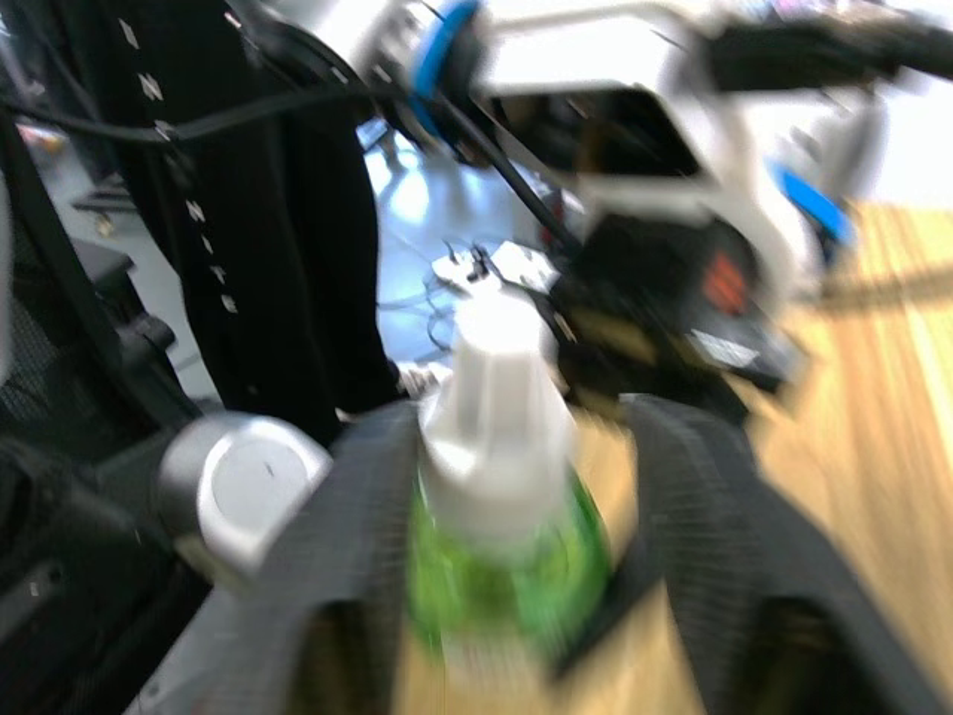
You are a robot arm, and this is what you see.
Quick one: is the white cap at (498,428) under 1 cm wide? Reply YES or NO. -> NO
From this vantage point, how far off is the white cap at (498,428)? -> Approximately 8.4 cm.
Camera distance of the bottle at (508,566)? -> Approximately 10.0 cm.
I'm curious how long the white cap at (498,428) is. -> I'd put the white cap at (498,428) at 4.1 cm.
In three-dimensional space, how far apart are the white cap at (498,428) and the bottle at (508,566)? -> Somewhere around 3.1 cm.
